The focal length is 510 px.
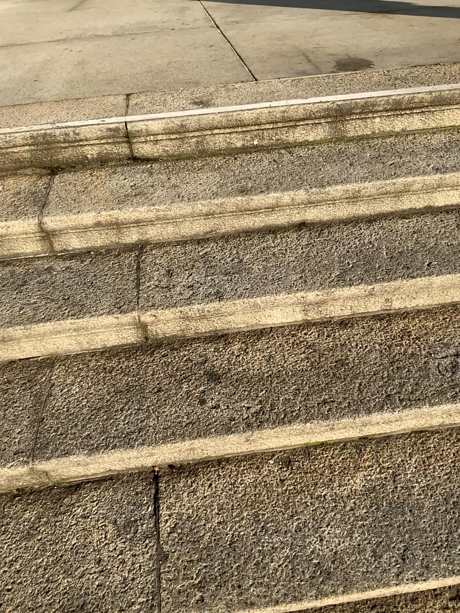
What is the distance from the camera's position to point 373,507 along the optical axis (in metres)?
1.12

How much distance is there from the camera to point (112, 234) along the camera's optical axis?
1.50 meters

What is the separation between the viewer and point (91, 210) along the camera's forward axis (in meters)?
1.46

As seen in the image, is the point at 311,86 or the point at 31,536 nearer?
the point at 31,536

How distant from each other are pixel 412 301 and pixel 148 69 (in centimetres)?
153

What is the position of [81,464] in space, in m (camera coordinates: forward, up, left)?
(1.11, -0.36, 0.32)

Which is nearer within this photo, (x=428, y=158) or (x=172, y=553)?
(x=172, y=553)

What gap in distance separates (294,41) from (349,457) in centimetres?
206

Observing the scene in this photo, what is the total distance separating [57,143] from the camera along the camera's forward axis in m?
1.62

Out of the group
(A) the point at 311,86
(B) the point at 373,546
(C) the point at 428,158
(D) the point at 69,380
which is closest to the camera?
(B) the point at 373,546

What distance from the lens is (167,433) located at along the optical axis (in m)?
1.14

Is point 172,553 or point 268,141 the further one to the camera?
point 268,141

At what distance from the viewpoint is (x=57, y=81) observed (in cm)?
211

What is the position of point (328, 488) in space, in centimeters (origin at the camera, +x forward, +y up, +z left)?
(116, -43, -23)

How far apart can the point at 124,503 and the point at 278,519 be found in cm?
35

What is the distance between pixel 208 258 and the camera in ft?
4.82

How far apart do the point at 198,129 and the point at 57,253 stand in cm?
60

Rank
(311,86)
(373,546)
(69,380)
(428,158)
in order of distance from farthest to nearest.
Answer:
(311,86) → (428,158) → (69,380) → (373,546)

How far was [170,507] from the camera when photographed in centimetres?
114

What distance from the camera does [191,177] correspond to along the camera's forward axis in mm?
1584

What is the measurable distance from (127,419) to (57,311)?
1.13 feet

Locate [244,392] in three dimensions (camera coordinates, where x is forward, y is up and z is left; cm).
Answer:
(122, -22, -4)

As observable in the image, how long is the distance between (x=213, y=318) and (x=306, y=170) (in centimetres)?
60
